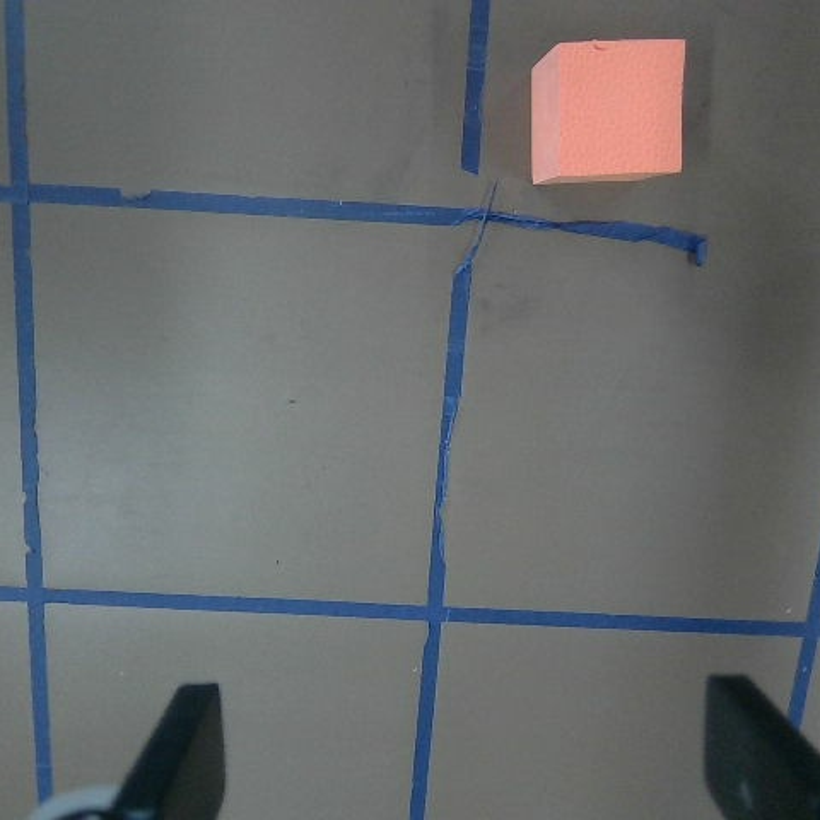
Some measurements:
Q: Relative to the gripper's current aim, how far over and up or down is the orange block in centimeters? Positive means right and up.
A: 8.1, 18.2
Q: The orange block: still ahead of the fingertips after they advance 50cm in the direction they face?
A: no
